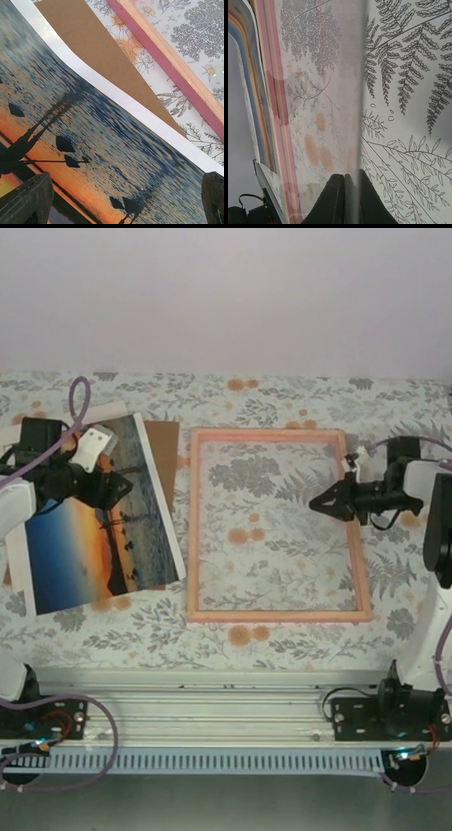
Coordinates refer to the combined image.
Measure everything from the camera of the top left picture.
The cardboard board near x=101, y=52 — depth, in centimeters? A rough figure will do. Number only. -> 24
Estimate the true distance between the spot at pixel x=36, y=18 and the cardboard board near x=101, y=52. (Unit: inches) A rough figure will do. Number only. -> 3
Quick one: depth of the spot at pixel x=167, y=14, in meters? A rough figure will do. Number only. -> 0.28
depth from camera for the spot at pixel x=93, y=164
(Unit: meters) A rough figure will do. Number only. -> 0.19
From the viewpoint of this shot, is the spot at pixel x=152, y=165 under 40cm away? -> yes
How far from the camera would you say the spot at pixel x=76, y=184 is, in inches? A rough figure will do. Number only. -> 7
